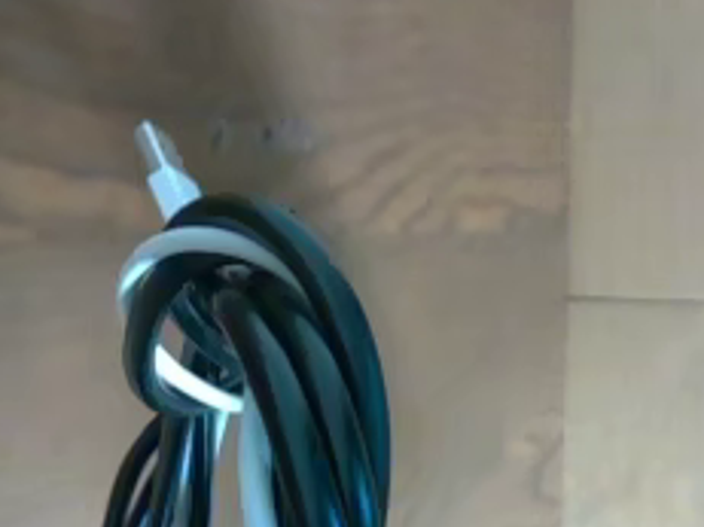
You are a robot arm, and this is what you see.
nearer of the surface at (382,68) and the surface at (59,10): the surface at (59,10)
the surface at (22,455) distance from lens: 32 cm
depth to the surface at (540,434): 84 cm
